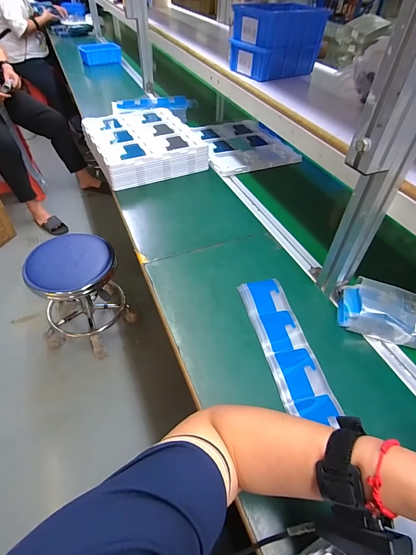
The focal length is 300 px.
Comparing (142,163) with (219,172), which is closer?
(142,163)

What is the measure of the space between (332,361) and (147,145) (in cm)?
70.1

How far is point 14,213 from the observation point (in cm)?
184.0

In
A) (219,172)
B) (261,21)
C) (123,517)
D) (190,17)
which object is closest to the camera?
(123,517)

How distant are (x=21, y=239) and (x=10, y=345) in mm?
646

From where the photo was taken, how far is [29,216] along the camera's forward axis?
70.85 inches

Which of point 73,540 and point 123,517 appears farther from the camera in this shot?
point 123,517

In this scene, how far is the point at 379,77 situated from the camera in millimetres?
328

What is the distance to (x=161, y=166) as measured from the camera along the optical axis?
800 mm

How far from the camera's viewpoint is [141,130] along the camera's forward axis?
2.905 ft

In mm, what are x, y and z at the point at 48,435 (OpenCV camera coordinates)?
(-547, 542, 1043)

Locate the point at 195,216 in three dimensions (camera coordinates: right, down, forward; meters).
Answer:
(-0.030, -0.146, 0.728)

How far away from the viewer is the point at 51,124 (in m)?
1.794

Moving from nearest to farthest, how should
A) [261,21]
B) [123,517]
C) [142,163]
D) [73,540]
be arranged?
[73,540]
[123,517]
[261,21]
[142,163]

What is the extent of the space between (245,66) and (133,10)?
69.8cm

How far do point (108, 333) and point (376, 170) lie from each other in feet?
3.875

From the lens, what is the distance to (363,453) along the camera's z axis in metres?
0.239

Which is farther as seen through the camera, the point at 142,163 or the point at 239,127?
the point at 239,127

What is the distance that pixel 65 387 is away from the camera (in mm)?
1147

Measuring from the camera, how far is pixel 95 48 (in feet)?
4.845

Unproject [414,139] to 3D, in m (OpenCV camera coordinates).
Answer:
(0.251, -0.167, 0.368)

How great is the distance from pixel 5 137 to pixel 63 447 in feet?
4.891

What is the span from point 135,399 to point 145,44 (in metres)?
1.355
